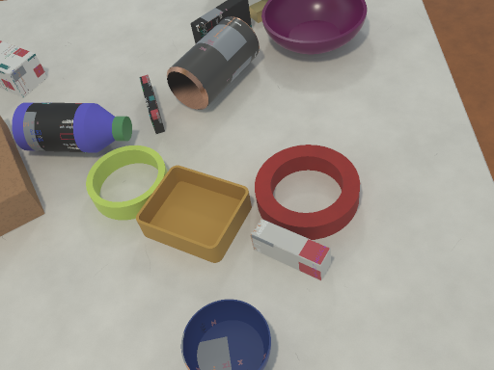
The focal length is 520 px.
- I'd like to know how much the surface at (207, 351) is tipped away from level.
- Approximately 0 deg.
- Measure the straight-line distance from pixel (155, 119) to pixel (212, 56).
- Approximately 11 centimetres.
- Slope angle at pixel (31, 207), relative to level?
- Approximately 90 deg.
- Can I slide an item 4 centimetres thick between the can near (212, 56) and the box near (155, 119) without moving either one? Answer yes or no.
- No.
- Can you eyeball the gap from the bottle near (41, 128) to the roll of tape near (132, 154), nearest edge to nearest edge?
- Approximately 1 centimetre.
